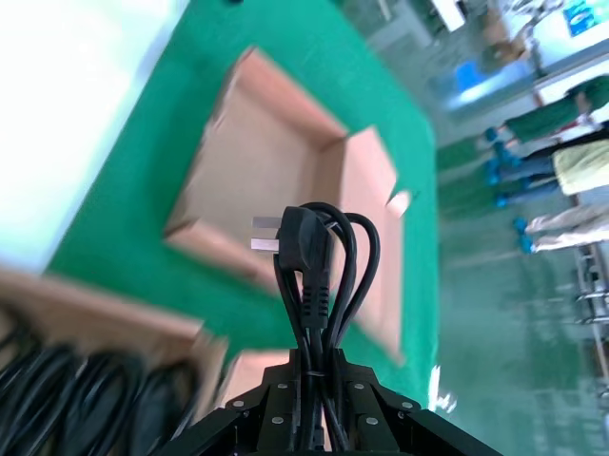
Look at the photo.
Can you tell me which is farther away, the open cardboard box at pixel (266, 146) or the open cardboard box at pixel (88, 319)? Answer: open cardboard box at pixel (266, 146)
